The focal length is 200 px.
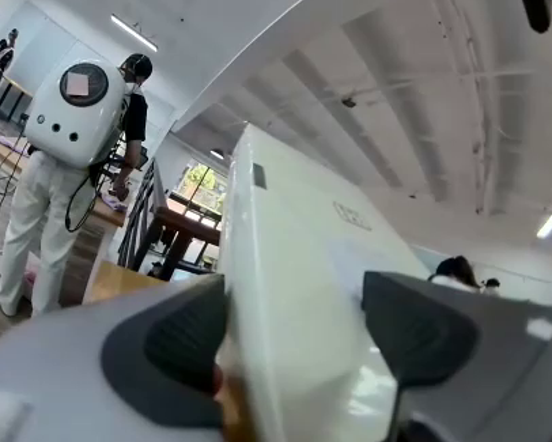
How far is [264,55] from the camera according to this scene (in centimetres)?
111.0

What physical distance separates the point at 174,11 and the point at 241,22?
63.28 inches

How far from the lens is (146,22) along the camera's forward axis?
112.47 inches

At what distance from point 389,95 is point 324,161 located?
3.524 m

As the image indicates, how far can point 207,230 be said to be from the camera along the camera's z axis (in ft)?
3.335

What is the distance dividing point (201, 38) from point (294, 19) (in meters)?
3.817

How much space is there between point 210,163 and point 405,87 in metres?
6.286

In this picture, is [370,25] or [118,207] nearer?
[118,207]

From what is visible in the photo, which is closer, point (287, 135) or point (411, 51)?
point (411, 51)

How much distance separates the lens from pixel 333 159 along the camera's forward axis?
5773mm

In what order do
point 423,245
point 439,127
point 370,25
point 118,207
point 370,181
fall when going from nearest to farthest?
1. point 118,207
2. point 370,25
3. point 439,127
4. point 423,245
5. point 370,181

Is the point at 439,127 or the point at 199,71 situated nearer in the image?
the point at 439,127

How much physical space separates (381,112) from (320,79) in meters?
1.253

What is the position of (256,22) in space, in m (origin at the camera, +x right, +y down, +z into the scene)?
(-0.371, -2.973, 2.217)

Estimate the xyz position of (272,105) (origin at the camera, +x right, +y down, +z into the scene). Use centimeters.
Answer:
(-11.1, -264.8, 423.4)

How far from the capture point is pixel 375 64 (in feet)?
6.605

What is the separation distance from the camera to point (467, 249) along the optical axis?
4.241 metres

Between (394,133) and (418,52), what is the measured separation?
6.471ft

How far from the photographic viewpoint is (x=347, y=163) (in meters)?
5.772

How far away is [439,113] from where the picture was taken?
2239mm

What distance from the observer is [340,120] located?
12.120 feet

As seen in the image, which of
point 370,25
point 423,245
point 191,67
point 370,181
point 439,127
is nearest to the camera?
point 370,25

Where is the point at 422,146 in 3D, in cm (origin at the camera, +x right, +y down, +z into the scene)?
(284.7, -134.7, 323.3)
